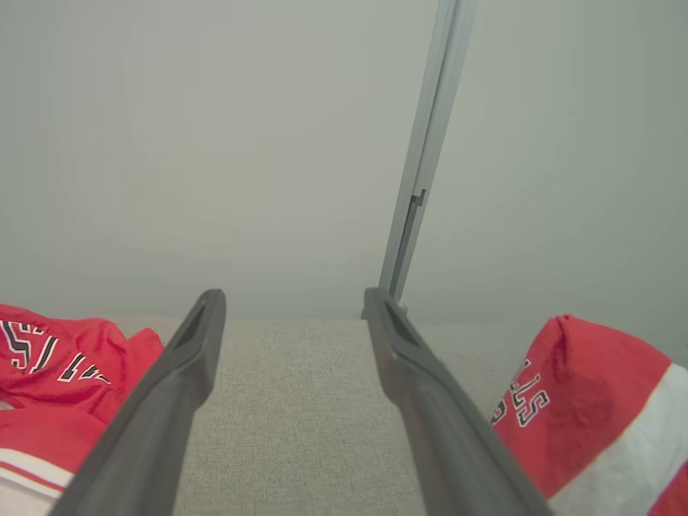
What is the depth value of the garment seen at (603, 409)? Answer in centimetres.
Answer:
Depth: 20.9 cm.
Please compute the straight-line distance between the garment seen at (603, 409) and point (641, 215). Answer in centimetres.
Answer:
~87.3 cm
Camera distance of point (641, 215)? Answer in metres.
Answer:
0.872 m from the camera.
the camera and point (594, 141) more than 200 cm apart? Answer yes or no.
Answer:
No.
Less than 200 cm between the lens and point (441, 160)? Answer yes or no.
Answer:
Yes.
